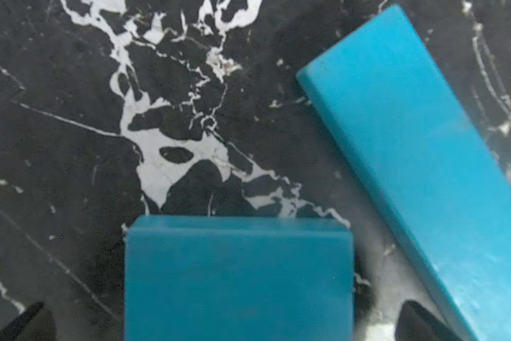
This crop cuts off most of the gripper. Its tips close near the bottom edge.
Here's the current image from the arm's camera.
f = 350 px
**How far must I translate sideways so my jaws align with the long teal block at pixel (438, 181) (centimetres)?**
5.3 centimetres right.

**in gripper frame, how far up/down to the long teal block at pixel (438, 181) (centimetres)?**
3.5 centimetres up.

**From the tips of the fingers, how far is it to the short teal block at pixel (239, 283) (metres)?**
Approx. 0.013 metres.

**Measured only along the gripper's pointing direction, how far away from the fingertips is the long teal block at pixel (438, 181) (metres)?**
Approx. 0.011 metres.

